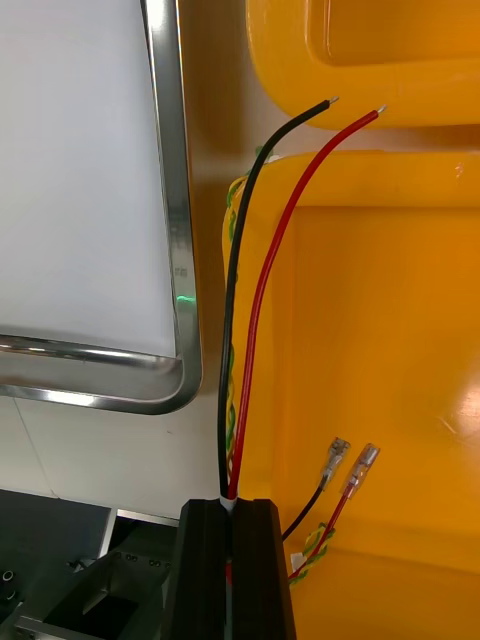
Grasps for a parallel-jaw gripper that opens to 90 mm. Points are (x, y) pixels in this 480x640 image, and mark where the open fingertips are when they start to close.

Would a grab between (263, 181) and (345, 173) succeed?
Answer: No

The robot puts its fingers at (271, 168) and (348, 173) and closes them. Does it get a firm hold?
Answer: No

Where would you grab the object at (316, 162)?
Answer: [[281, 130], [351, 191]]

